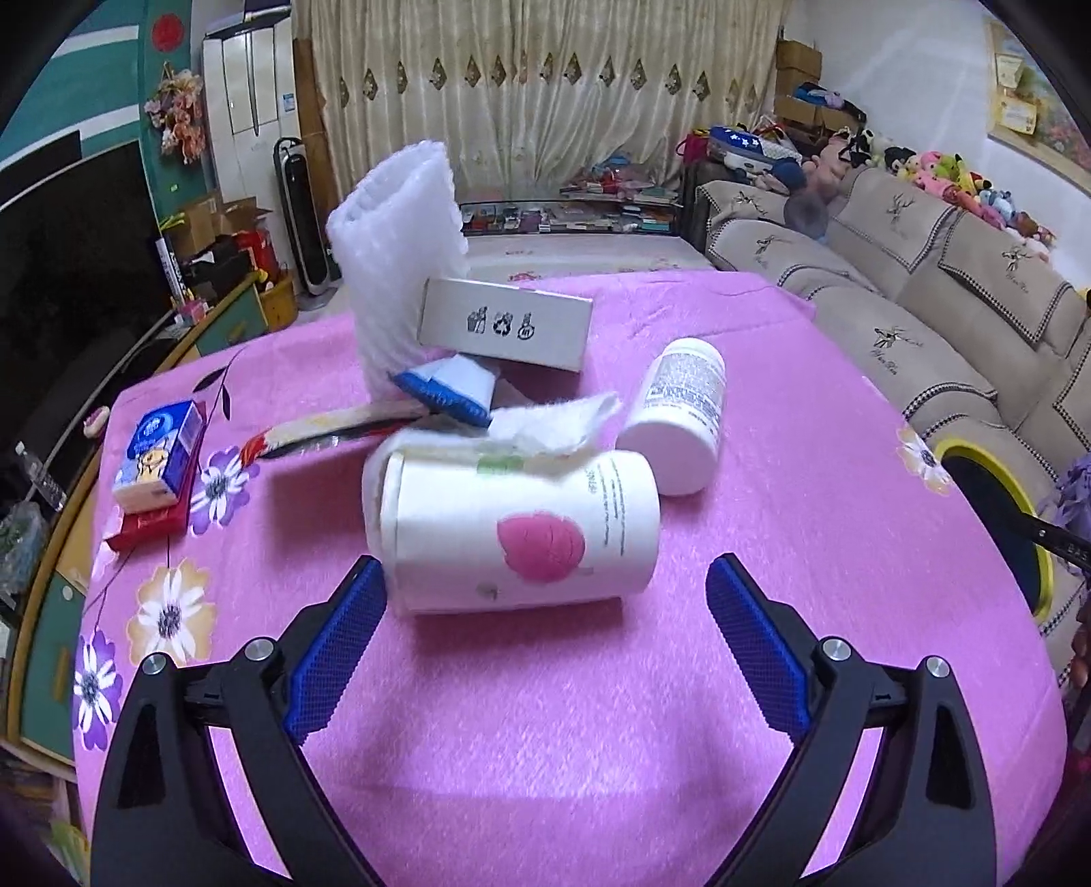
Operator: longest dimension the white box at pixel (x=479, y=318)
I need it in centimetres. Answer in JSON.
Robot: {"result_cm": 6.9}
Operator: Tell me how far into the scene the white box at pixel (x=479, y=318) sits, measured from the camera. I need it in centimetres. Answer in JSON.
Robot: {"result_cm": 16.5}
